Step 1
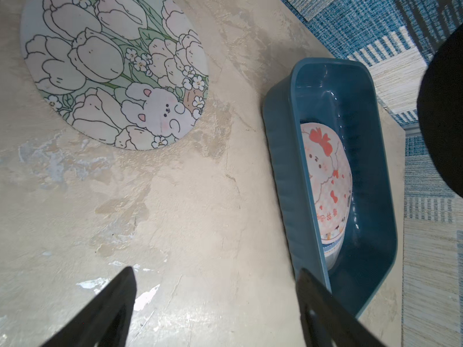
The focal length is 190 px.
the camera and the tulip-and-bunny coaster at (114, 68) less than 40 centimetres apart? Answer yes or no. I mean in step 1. yes
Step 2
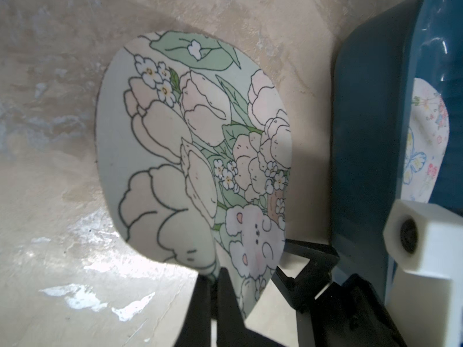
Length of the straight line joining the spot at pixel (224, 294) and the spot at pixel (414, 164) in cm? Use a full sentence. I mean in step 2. Taking depth into account, the spot at pixel (224, 294) and the spot at pixel (414, 164) are 26.4 centimetres apart.
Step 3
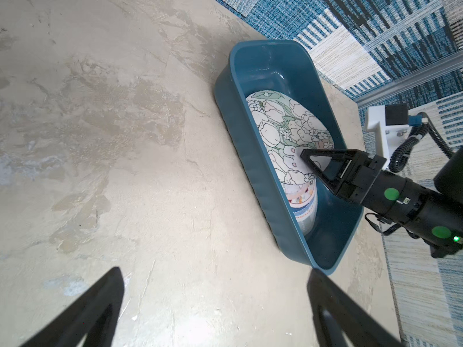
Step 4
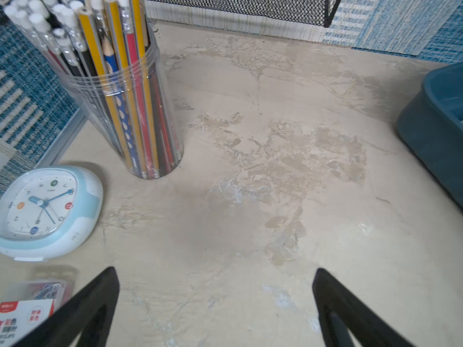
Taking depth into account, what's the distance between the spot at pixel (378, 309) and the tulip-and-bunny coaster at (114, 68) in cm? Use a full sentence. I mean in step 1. Between the spot at pixel (378, 309) and the tulip-and-bunny coaster at (114, 68), the distance is 68.9 centimetres.
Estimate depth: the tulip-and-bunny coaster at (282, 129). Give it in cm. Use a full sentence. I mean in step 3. The range from the camera to the tulip-and-bunny coaster at (282, 129) is 35.0 centimetres.
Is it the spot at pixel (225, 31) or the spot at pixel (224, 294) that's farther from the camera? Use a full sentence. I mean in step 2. Out of the spot at pixel (225, 31) and the spot at pixel (224, 294), the one further from the camera is the spot at pixel (225, 31).
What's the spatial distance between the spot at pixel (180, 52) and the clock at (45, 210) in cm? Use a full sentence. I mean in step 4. The clock at (45, 210) lies at a distance from the spot at pixel (180, 52) of about 32.4 centimetres.
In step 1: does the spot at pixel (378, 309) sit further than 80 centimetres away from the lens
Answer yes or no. no
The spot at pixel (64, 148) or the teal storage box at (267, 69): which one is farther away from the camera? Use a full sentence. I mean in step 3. Between the teal storage box at (267, 69) and the spot at pixel (64, 148), the one that lies farther from the camera is the teal storage box at (267, 69).
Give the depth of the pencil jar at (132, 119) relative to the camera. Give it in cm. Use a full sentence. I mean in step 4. Seen from the camera, the pencil jar at (132, 119) lies at a depth of 15.6 centimetres.
